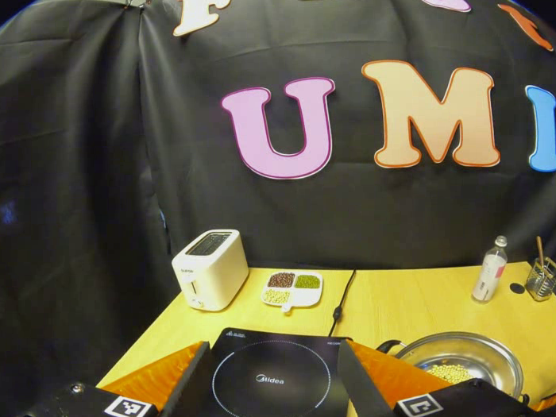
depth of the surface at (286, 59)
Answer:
20.2 in.
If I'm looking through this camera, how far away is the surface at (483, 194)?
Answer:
19.6 in.
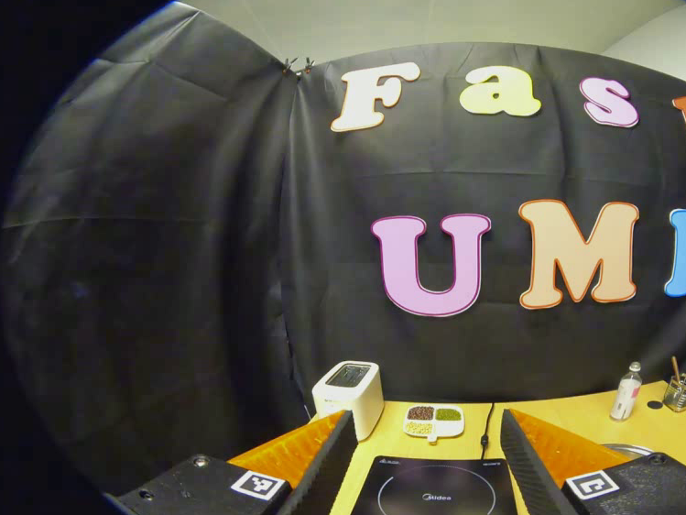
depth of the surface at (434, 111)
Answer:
26.3 in.
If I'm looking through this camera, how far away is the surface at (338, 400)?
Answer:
20.9 in.
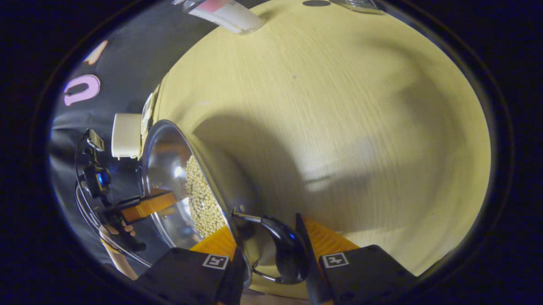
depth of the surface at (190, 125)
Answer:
9.5 in.
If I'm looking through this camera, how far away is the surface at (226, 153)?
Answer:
7.3 in.
